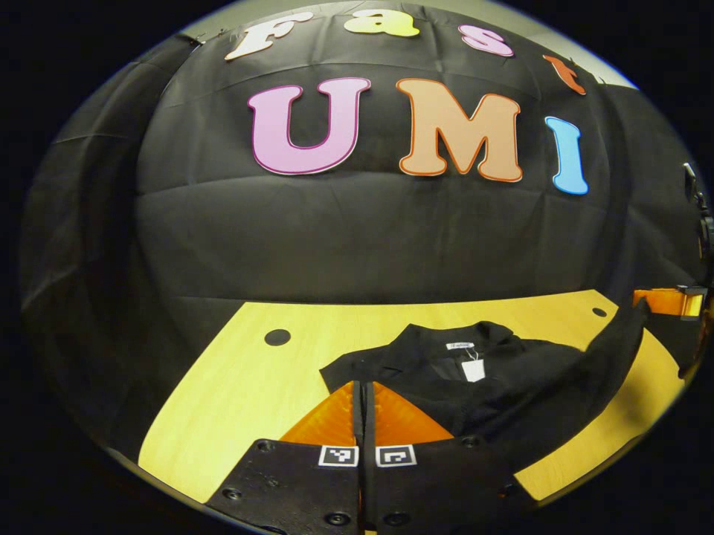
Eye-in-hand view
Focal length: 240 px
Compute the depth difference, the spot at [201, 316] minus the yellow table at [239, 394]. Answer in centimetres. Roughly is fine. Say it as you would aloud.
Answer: Thirty-five centimetres
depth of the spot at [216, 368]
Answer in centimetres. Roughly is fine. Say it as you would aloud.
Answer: Thirty-two centimetres
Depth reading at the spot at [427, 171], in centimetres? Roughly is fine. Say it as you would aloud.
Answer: Forty-six centimetres
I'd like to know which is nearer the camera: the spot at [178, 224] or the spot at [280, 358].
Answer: The spot at [280, 358]
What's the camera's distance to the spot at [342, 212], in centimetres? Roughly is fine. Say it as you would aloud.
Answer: Fifty-one centimetres
